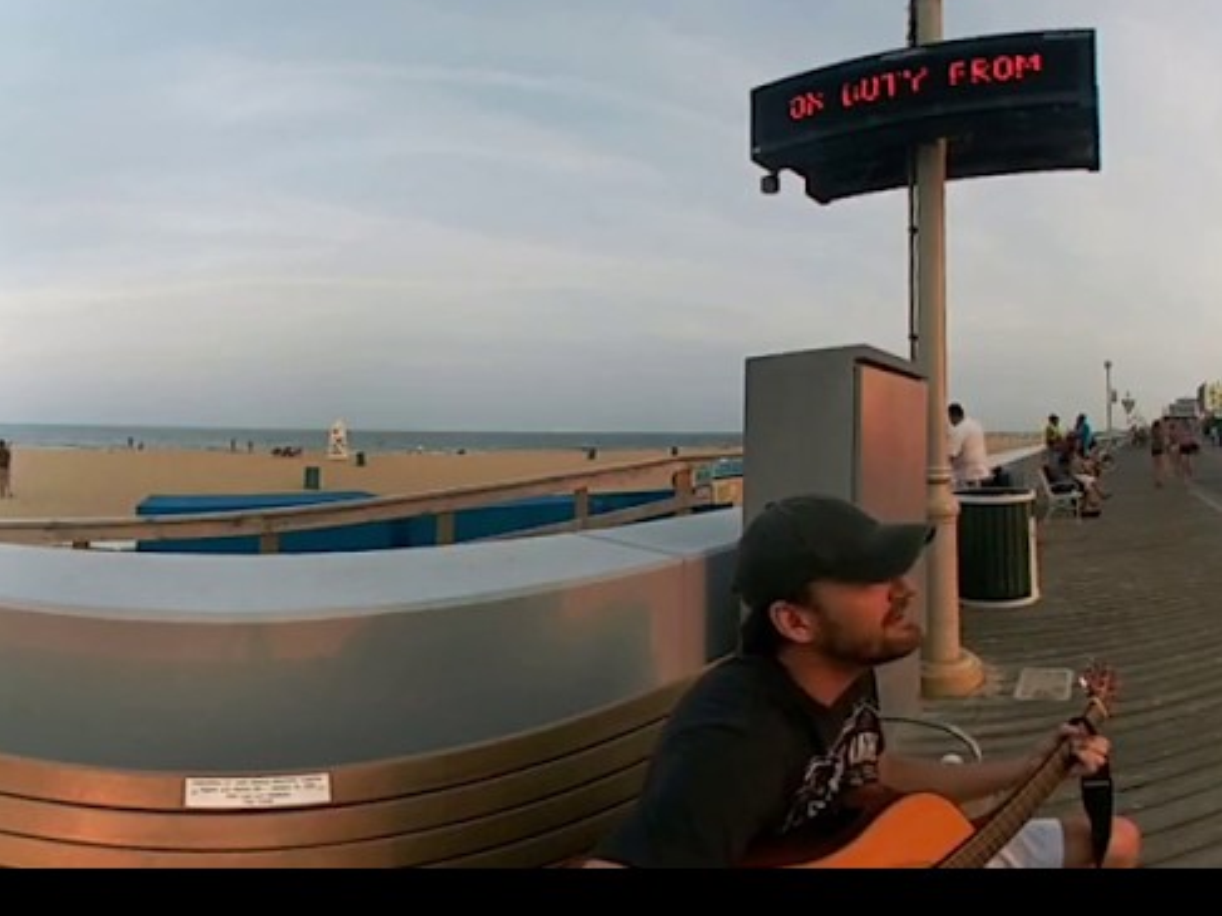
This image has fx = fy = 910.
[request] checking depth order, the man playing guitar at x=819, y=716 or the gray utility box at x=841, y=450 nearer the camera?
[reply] man playing guitar
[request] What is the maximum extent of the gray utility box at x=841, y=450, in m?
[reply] 1.14
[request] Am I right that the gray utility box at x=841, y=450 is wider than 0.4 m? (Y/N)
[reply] Y
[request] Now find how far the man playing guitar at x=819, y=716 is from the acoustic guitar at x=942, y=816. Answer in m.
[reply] 0.30
